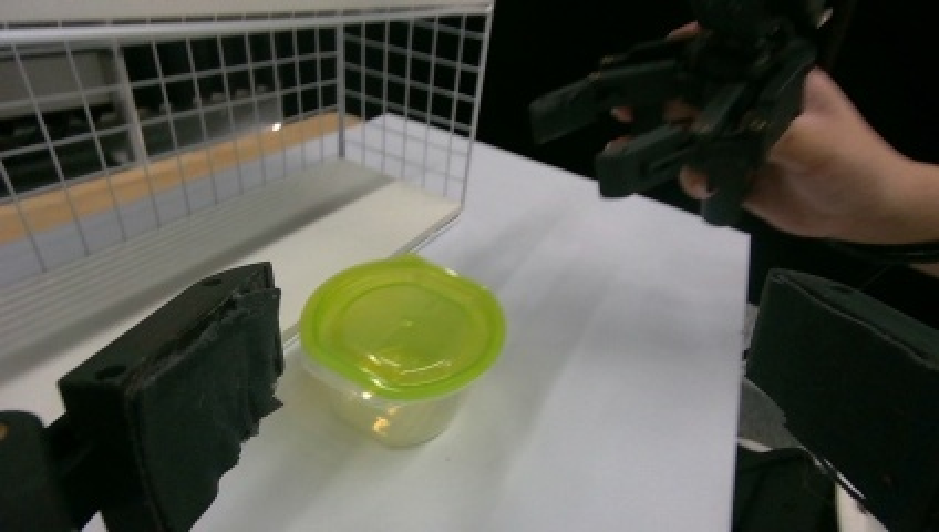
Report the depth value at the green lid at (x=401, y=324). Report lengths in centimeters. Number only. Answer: 26.1
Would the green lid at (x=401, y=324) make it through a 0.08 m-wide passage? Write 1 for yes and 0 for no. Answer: 0
